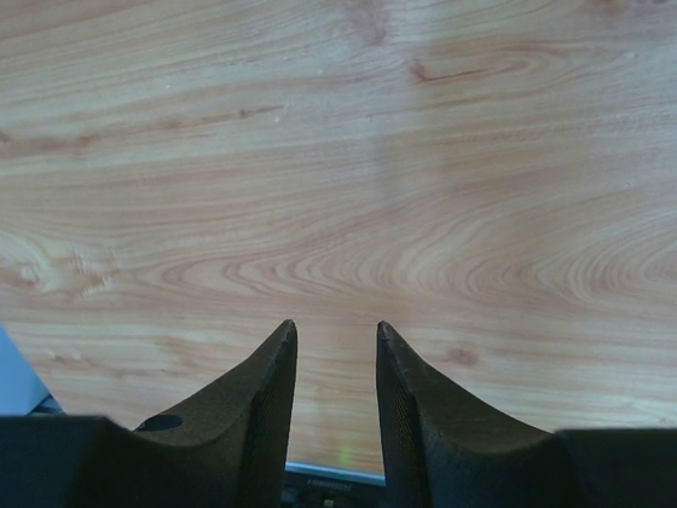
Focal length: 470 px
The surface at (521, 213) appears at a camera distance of 19.2 centimetres.
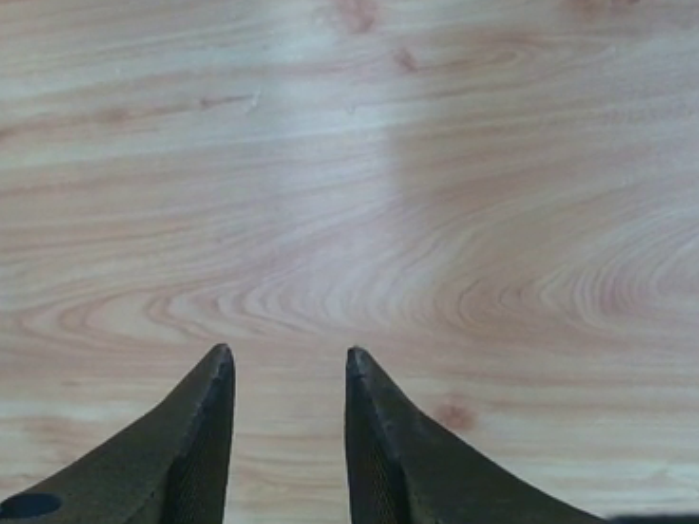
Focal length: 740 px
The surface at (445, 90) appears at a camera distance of 26.5 centimetres.
